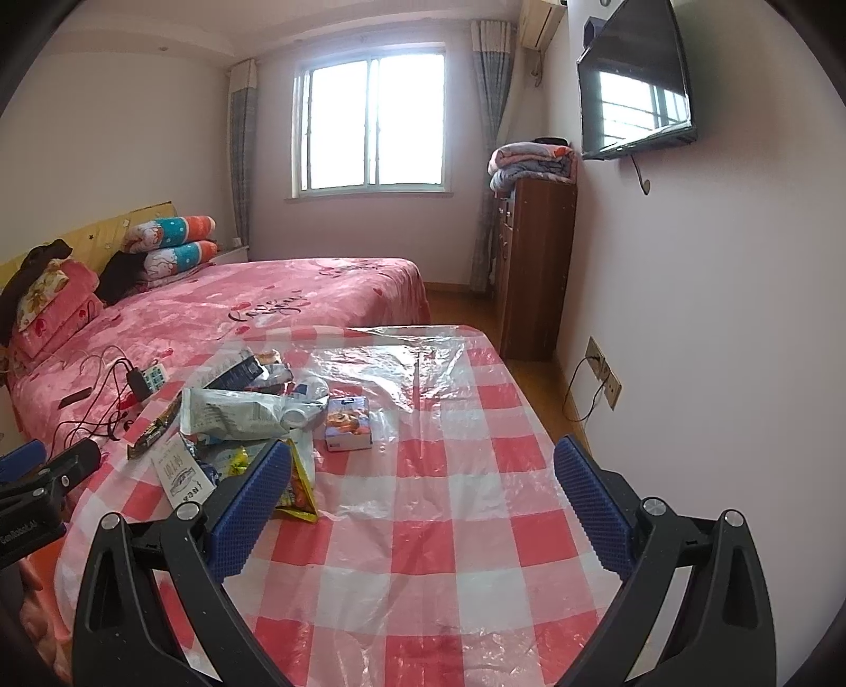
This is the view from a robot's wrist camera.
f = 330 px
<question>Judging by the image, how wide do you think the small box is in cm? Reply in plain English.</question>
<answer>The true width of the small box is 5.3 cm.</answer>
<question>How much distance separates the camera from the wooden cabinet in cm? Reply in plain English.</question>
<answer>The wooden cabinet is at a depth of 150.4 cm.</answer>
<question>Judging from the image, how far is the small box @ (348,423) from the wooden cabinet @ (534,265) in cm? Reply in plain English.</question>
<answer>The small box and the wooden cabinet sit about 139.6 cm from each other.</answer>
